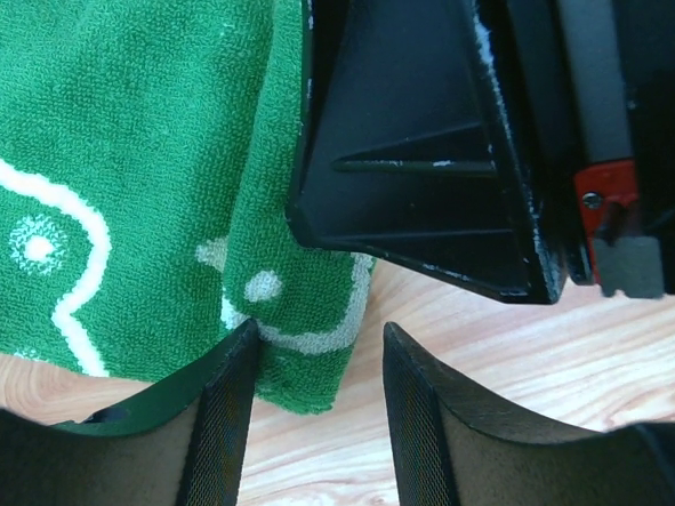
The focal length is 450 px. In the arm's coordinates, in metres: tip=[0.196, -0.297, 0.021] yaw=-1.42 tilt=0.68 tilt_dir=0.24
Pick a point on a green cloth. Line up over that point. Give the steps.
Green cloth: pixel (123, 147)
Going straight down, the gripper lands at: (319, 338)
Error right in the picture ≈ -0.060 m
Error up in the picture ≈ 0.062 m
Picture right, in the arm's axes = (cos(yaw), sin(yaw)) = (cos(-1.42), sin(-1.42)) = (0.150, -0.989)
Picture up, in the arm's axes = (-sin(yaw), cos(yaw)) = (0.989, 0.150)
Move = error right * picture right + error up * picture up = -0.060 * (0.150, -0.989) + 0.062 * (0.989, 0.150) = (0.052, 0.069) m
Goal = tip + move = (0.196, -0.297) + (0.052, 0.069) = (0.248, -0.228) m
Length of the move = sqrt(0.052^2 + 0.069^2) = 0.086 m
Lined up before moving (within 0.02 m)? 0.086 >= 0.02, so no
